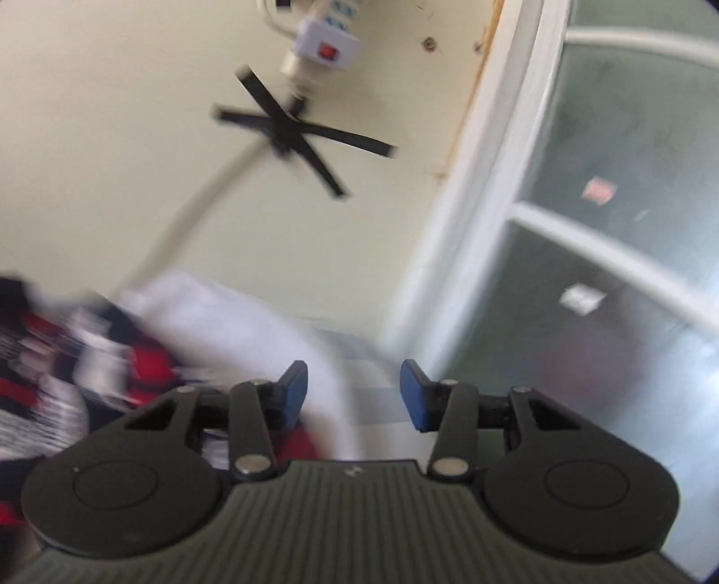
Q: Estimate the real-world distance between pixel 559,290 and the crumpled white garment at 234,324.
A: 37.4 cm
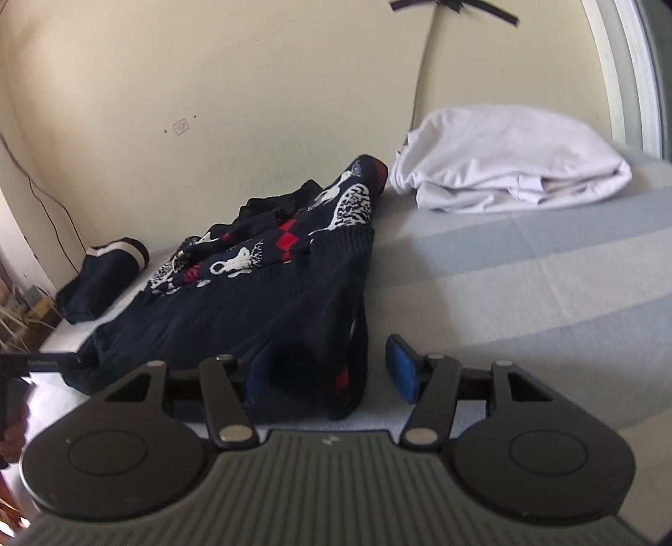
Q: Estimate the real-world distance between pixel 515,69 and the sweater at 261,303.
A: 46.8 cm
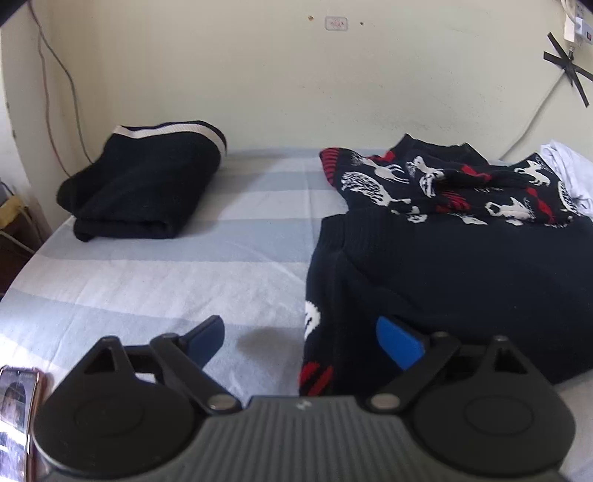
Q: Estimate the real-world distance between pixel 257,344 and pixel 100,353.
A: 10.2 cm
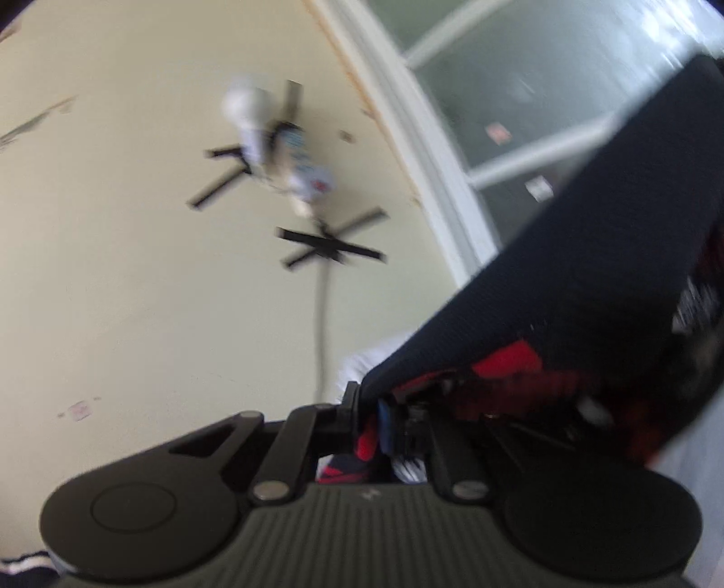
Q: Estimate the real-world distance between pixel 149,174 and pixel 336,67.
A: 48.8 cm
